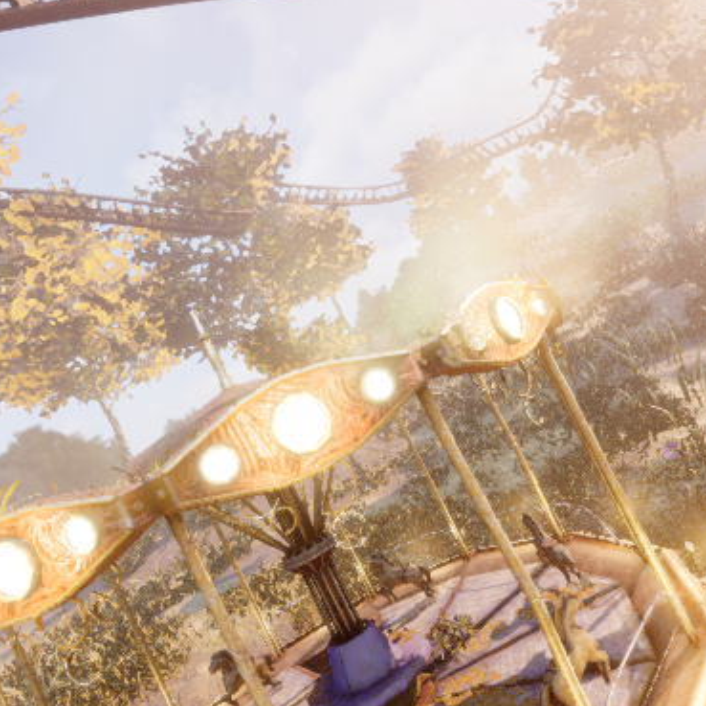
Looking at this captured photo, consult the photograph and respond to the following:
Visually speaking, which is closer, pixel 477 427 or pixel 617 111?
pixel 477 427

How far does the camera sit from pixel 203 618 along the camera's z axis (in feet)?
53.9

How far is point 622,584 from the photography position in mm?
7598

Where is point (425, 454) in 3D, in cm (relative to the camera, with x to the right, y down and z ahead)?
(284, 394, 2358)

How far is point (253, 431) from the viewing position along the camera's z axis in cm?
386

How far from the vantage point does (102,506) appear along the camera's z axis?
12.2ft

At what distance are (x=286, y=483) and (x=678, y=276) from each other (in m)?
29.6

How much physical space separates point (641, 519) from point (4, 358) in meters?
38.6

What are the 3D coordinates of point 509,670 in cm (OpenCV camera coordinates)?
(180, 363, 693)

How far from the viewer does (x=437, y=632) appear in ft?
28.8

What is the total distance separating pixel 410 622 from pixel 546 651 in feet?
10.1

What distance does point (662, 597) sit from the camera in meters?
6.64

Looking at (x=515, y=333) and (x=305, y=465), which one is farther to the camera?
(x=515, y=333)

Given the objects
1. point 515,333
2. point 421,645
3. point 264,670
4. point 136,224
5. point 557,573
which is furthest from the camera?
point 136,224

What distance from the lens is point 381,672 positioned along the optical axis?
7104 millimetres

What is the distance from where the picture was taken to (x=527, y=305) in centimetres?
530

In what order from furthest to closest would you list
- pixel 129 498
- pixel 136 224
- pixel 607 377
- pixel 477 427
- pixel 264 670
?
pixel 136 224 > pixel 477 427 > pixel 607 377 > pixel 264 670 > pixel 129 498

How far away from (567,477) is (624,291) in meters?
19.5

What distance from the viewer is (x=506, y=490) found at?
16.8m

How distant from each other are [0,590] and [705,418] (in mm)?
14578

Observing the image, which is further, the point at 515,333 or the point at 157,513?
the point at 515,333

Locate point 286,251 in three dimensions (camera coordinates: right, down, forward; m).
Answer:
(-3.95, -6.02, 36.63)

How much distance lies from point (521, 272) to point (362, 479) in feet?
87.1
